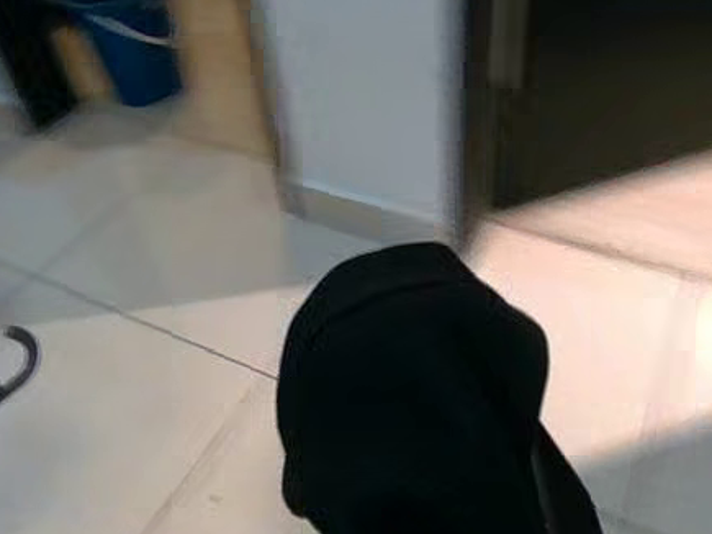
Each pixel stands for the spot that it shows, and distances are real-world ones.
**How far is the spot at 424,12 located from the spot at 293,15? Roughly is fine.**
210 millimetres.

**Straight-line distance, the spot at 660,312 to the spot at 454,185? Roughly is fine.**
380 millimetres.

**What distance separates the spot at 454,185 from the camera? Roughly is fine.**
1036 millimetres.

